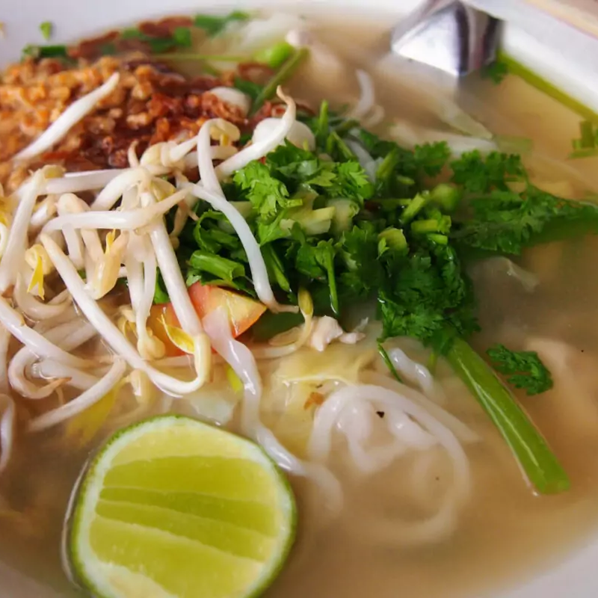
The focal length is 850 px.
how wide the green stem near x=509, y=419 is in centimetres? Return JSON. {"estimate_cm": 0.7}
